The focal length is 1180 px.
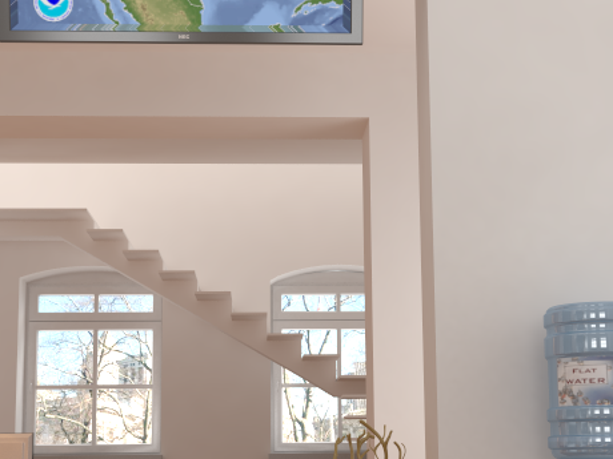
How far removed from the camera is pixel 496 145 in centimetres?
459

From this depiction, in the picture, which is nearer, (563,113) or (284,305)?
(563,113)

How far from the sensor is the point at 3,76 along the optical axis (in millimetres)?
7105

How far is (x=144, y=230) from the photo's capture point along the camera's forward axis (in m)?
11.0

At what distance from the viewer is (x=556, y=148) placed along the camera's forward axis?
15.1ft

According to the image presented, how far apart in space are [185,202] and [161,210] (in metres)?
0.23

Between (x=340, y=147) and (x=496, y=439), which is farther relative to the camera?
(x=340, y=147)

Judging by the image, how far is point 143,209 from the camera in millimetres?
11004

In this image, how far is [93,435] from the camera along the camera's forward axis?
35.8 feet

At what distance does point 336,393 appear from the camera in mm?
10079

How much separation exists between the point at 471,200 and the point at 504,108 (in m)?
0.39

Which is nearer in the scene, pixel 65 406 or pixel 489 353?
pixel 489 353

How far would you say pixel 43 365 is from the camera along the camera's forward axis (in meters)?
12.8

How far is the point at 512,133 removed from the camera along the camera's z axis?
15.1ft

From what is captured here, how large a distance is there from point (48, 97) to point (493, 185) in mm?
3445

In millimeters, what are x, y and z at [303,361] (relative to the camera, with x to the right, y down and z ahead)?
(-29, 1135, 10117)

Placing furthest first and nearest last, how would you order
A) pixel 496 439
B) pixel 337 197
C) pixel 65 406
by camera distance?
pixel 65 406, pixel 337 197, pixel 496 439

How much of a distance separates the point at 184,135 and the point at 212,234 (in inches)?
139

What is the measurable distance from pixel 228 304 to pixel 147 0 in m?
5.85

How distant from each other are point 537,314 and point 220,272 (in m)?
6.66

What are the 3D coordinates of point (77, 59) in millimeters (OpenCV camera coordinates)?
(-1369, -1019, 7143)

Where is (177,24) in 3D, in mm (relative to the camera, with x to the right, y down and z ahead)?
(-491, -782, 4555)

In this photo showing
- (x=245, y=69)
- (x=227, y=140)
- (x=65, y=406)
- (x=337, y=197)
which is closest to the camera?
(x=245, y=69)
